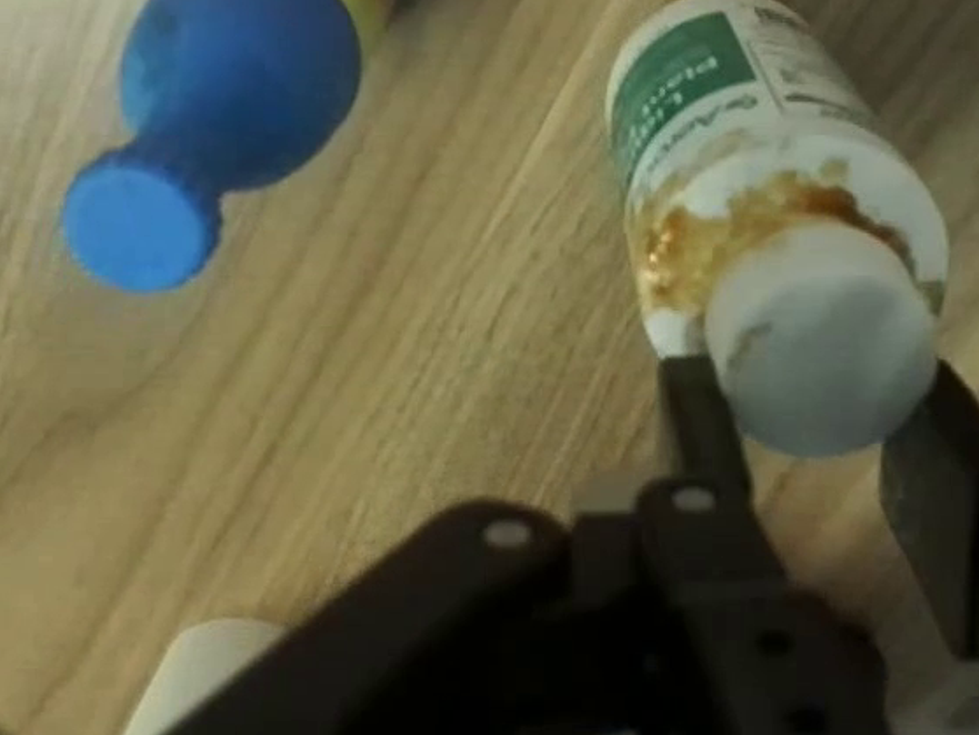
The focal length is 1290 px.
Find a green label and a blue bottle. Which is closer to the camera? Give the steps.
Green label: pixel (692, 62), depth ≈ 20.2 cm
Blue bottle: pixel (264, 18), depth ≈ 17.6 cm
Depths: 17.6 < 20.2
Closer to the camera: blue bottle
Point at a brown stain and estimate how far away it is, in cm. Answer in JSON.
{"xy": [692, 246], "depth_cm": 17.1}
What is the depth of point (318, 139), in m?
0.185
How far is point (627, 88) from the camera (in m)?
0.220
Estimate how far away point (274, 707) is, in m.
0.096
